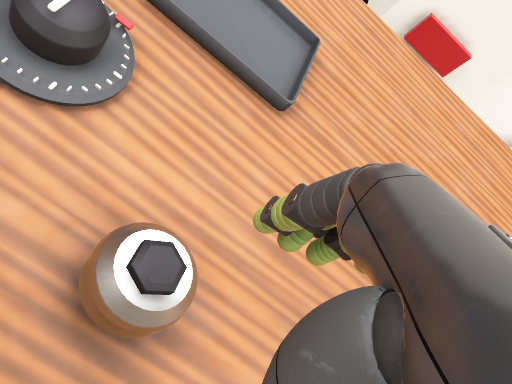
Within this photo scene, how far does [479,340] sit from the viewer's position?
73 mm

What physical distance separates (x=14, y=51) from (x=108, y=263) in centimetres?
17.6

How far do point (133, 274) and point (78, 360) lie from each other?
0.222 ft

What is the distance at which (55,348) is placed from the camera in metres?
0.26

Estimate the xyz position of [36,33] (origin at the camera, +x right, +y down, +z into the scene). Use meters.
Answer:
(-0.151, -0.109, 0.305)

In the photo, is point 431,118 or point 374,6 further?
point 374,6

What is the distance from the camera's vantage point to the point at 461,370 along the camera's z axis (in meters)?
0.07

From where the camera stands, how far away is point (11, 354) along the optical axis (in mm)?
249

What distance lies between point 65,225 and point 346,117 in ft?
1.20

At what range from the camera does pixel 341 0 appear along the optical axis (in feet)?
2.20

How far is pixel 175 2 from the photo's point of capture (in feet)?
1.47

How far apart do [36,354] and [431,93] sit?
67.1 cm

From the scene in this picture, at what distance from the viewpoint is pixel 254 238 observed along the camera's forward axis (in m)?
0.38

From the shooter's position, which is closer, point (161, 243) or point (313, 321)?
point (313, 321)

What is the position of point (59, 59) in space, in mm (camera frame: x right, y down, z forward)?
(-144, -97, 324)

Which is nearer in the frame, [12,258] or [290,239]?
[290,239]

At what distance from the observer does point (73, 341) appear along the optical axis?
0.27 meters

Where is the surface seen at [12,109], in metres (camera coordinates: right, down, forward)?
(-0.169, -0.057, 0.308)

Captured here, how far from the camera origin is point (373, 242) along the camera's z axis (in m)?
0.11

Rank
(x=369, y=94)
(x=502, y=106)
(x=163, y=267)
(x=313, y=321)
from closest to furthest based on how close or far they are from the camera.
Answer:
(x=313, y=321), (x=163, y=267), (x=369, y=94), (x=502, y=106)

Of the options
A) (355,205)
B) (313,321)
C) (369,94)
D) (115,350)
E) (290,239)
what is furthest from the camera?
(369,94)

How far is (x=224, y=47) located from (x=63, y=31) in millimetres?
167

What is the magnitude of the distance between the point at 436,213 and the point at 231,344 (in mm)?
257
